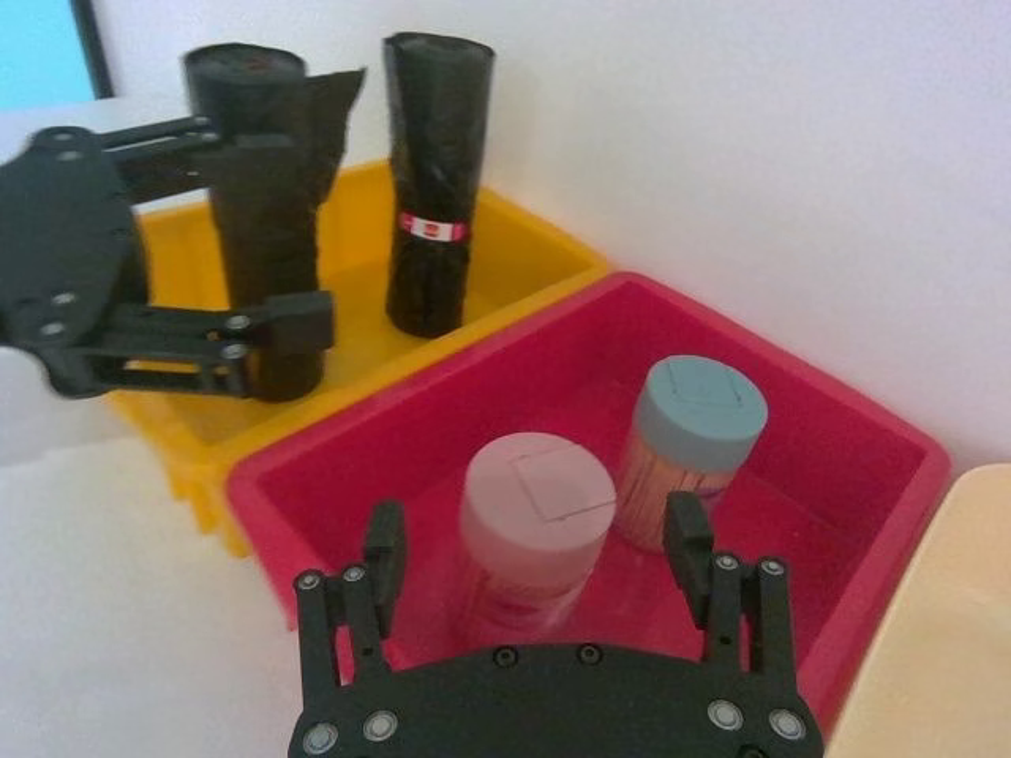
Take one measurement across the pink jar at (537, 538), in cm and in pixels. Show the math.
Actual size ≈ 4.5 cm
Edges: (461, 537), (603, 540)
Apparent size = √((603 - 461)² + (540 - 537)²) = 142 px
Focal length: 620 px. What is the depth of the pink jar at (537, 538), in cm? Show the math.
Depth = focal length · actual size / apparent size = 620 · 4.5 / 142 = 19.6 cm
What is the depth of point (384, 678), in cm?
10.7
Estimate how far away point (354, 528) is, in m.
0.262
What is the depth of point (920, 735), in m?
0.240
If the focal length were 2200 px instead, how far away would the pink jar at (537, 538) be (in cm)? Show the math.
Depth = focal length · actual size / apparent size = 2200 · 4.5 / 142 = 69.7 cm
